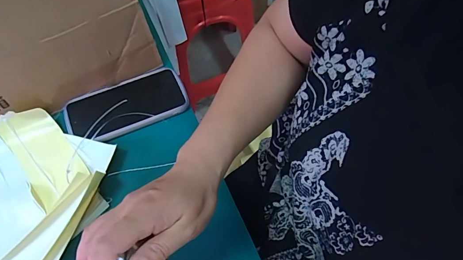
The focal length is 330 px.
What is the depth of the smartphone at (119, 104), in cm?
46.6
